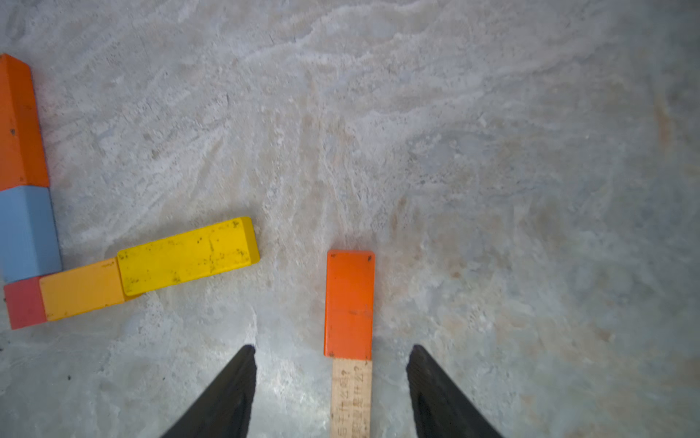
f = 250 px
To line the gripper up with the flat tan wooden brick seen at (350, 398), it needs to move 1 cm to the right.
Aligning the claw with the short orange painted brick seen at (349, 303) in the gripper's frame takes 1 cm to the right and 2 cm down.
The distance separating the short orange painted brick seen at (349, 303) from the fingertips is 6 cm.
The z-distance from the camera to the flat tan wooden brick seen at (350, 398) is 15 cm.
